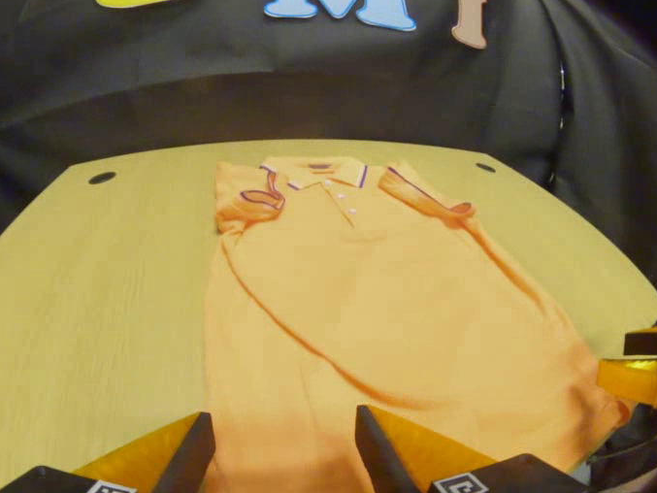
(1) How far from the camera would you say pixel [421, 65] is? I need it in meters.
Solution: 0.65
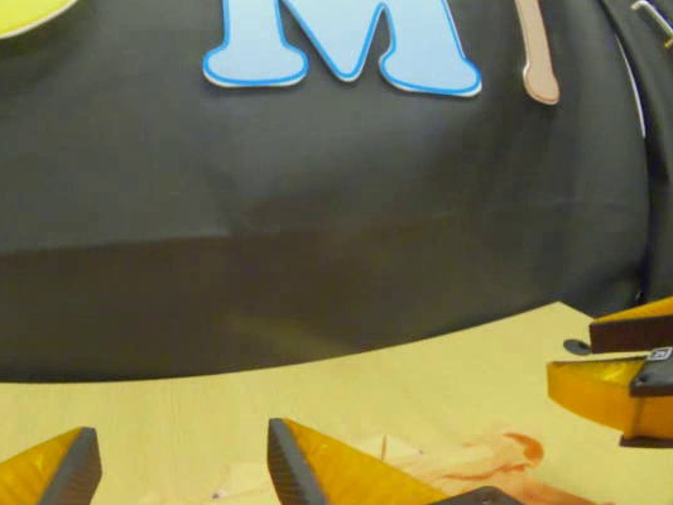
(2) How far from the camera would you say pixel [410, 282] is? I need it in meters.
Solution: 0.56
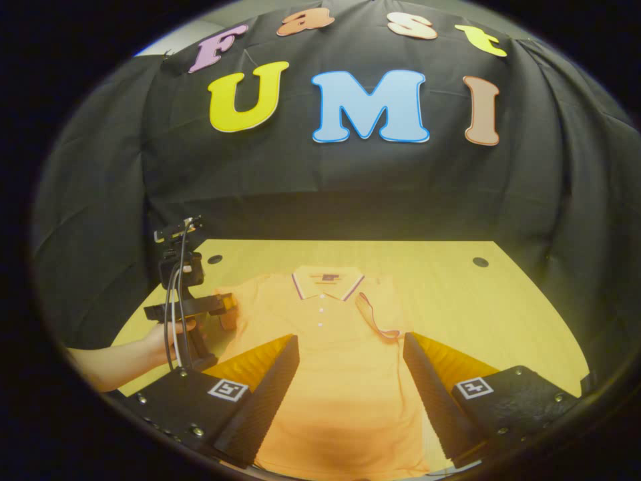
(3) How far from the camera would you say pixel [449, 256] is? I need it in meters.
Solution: 0.56
